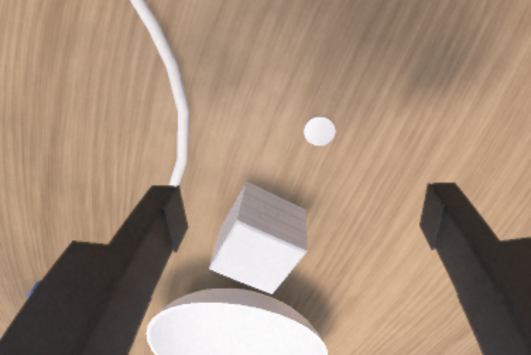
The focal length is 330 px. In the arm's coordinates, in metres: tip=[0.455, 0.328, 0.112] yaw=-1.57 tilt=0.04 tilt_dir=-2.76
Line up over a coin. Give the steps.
Coin: pixel (319, 130)
Going straight down, the gripper lands at: (300, 121)
Error right in the image ~ 0.011 m
Error up in the image ~ -0.006 m
Image right, in the arm's axes = (cos(yaw), sin(yaw)) = (cos(-1.57), sin(-1.57)) = (0.001, -1.000)
Image up, in the arm's axes = (-sin(yaw), cos(yaw)) = (1.000, 0.001)
Move = error right * image right + error up * image up = 0.011 * (0.001, -1.000) + (-0.006) * (1.000, 0.001) = (-0.006, -0.011) m
New position = tip + move = (0.455, 0.328) + (-0.006, -0.011) = (0.449, 0.317) m
Length of the move = sqrt((-0.006)**2 + (-0.011)**2) = 0.013 m
Lined up to begin with (within 0.02 m)? 0.013 < 0.02, so yes
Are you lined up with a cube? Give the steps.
Cube: pixel (260, 239)
Going straight down, the gripper lands at: (300, 121)
Error right in the image ~ -0.023 m
Error up in the image ~ -0.051 m
Image right, in the arm's axes = (cos(yaw), sin(yaw)) = (cos(-1.57), sin(-1.57)) = (0.001, -1.000)
Image up, in the arm's axes = (-sin(yaw), cos(yaw)) = (1.000, 0.001)
Move = error right * image right + error up * image up = -0.023 * (0.001, -1.000) + (-0.051) * (1.000, 0.001) = (-0.051, 0.023) m
New position = tip + move = (0.455, 0.328) + (-0.051, 0.023) = (0.404, 0.351) m
Length of the move = sqrt((-0.051)**2 + 0.023**2) = 0.056 m
Lined up (within 0.02 m)? 0.056 >= 0.02, so no
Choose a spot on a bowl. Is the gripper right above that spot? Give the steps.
Bowl: pixel (237, 341)
Going straight down, the gripper lands at: (300, 121)
Error right in the image ~ -0.063 m
Error up in the image ~ -0.218 m
Image right, in the arm's axes = (cos(yaw), sin(yaw)) = (cos(-1.57), sin(-1.57)) = (0.001, -1.000)
Image up, in the arm's axes = (-sin(yaw), cos(yaw)) = (1.000, 0.001)
Move = error right * image right + error up * image up = -0.063 * (0.001, -1.000) + (-0.218) * (1.000, 0.001) = (-0.218, 0.063) m
New position = tip + move = (0.455, 0.328) + (-0.218, 0.063) = (0.237, 0.391) m
Length of the move = sqrt((-0.218)**2 + 0.063**2) = 0.227 m
Lined up (within 0.02 m)? 0.227 >= 0.02, so no
